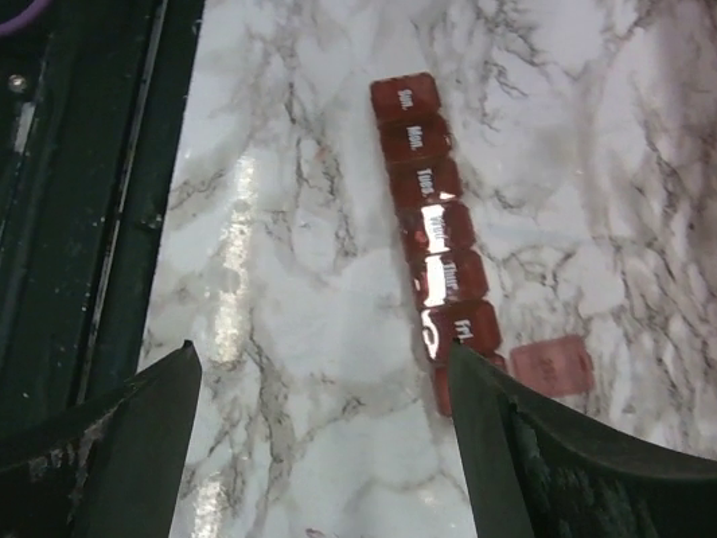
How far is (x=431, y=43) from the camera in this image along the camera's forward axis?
1.171ft

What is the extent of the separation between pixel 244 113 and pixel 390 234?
12.4 cm

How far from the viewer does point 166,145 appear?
13.32 inches

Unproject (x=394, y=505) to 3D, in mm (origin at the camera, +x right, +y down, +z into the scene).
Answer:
(19, 125, 273)

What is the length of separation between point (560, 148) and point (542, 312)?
0.106 m

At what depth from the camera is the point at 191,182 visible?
0.327 metres

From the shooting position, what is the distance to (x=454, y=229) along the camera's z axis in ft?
0.961

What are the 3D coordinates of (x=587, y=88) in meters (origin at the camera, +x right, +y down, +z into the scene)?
(0.147, -0.116, 0.347)

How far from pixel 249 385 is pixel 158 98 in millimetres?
199

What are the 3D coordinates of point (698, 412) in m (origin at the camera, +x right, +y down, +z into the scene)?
(0.186, 0.078, 0.288)

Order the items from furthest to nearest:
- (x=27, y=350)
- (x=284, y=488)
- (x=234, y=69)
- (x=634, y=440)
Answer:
1. (x=234, y=69)
2. (x=27, y=350)
3. (x=284, y=488)
4. (x=634, y=440)

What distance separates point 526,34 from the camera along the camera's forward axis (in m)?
0.359

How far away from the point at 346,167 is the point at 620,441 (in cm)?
26.8

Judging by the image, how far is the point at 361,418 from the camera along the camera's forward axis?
28.6cm

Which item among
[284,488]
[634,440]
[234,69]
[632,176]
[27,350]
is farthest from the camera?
[234,69]

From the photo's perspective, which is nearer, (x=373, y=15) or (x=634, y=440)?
(x=634, y=440)

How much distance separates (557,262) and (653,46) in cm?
16.8

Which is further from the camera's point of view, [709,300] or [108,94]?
[108,94]

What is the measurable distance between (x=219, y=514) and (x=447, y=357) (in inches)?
5.74

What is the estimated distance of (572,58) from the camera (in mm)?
354

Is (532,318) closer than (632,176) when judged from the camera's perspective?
Yes

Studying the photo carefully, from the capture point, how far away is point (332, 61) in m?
0.353

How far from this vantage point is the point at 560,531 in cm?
7.4
